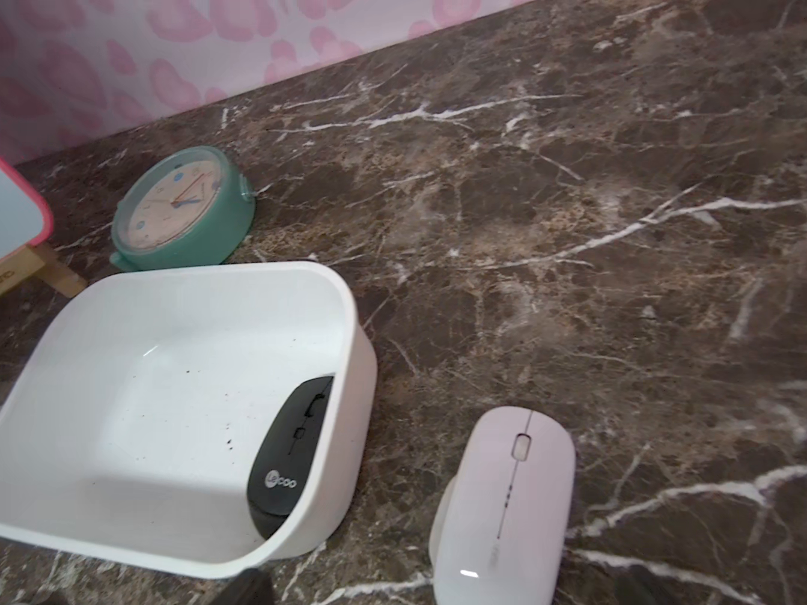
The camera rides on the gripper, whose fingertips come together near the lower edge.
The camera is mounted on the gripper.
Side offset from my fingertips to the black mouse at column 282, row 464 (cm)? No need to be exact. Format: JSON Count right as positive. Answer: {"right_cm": -9}
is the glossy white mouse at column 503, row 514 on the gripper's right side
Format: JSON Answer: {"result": true}
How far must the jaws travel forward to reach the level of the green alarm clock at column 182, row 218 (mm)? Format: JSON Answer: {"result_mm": 304}
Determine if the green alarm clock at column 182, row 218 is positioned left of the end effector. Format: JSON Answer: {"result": true}
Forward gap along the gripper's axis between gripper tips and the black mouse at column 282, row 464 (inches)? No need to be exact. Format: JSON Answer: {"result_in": 5}
